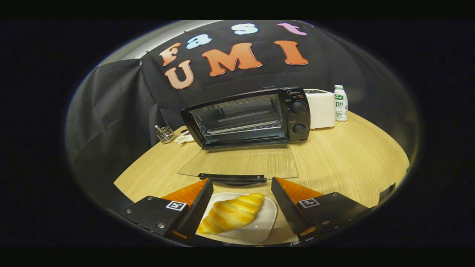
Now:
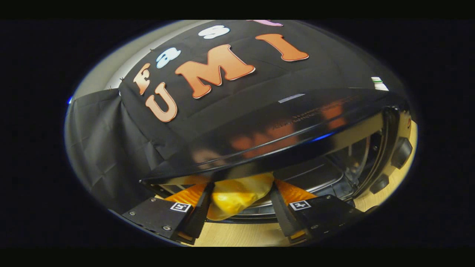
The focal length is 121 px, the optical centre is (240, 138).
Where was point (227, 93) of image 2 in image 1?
[235, 77]
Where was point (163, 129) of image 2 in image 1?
[172, 95]
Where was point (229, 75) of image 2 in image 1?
[241, 65]
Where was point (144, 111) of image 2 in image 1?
[160, 79]
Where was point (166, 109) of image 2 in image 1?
[183, 80]
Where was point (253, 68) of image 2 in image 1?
[260, 64]
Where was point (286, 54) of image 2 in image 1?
[290, 59]
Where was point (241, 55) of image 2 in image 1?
[255, 53]
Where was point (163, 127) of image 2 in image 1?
[173, 93]
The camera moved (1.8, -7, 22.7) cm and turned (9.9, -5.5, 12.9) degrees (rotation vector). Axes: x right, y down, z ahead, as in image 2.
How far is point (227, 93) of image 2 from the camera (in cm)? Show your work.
Match in image 1: (235, 77)
Lens distortion: too large to triangulate
Estimated depth: about 59.5 cm
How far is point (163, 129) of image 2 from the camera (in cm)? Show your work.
Match in image 1: (172, 95)
Lens distortion: too large to triangulate
Estimated depth: about 78.0 cm
